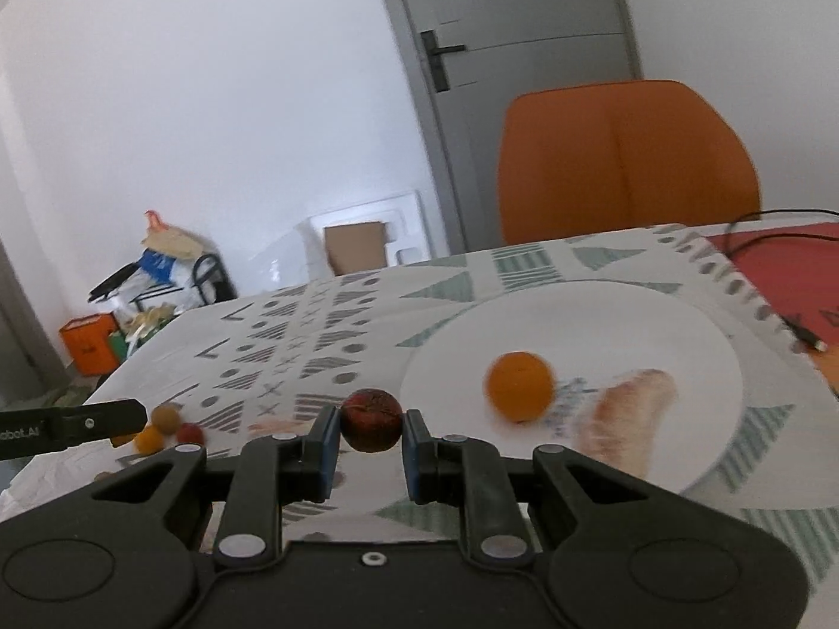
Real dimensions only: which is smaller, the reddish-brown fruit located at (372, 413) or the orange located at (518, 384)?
The reddish-brown fruit.
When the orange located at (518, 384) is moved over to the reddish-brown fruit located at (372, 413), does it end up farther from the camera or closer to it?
Closer.
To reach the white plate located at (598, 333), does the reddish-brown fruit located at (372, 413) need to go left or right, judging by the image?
Right.
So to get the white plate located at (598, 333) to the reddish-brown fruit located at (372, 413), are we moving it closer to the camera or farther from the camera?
Closer.
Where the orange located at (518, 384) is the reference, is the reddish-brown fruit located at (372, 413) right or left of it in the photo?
Left.
